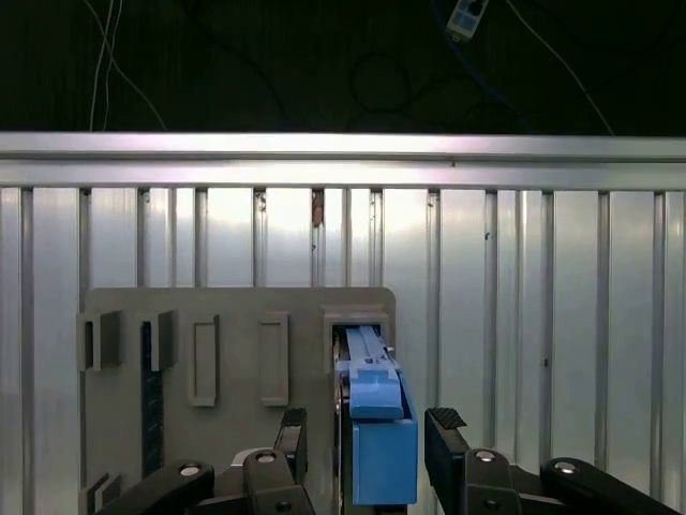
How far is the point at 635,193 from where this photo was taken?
29.4 centimetres

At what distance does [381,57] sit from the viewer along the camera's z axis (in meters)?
1.101

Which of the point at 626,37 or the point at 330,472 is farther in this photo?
the point at 626,37

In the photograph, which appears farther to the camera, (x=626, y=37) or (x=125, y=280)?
(x=626, y=37)

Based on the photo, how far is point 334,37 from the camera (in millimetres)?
1101

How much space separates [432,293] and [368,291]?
0.046 metres

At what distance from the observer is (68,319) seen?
0.947 ft

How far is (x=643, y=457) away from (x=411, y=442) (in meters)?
0.263

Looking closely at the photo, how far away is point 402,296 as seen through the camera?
0.960 feet

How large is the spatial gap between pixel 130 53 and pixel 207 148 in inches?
41.64

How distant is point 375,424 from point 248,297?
16.9 centimetres

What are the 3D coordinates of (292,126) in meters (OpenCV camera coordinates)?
(-0.127, -0.356, 1.113)

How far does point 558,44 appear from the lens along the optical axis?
1.102m

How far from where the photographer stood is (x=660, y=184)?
0.293m

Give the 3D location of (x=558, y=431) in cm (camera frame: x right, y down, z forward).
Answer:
(15.3, 11.8, 29.5)

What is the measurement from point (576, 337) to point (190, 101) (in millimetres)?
1101

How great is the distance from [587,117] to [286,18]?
2.728 feet

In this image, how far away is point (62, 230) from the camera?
0.288m

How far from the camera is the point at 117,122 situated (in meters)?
1.119

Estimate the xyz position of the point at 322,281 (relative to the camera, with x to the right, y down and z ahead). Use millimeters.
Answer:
(-13, 13, 293)

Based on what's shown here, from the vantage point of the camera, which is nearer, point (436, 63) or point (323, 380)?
point (323, 380)
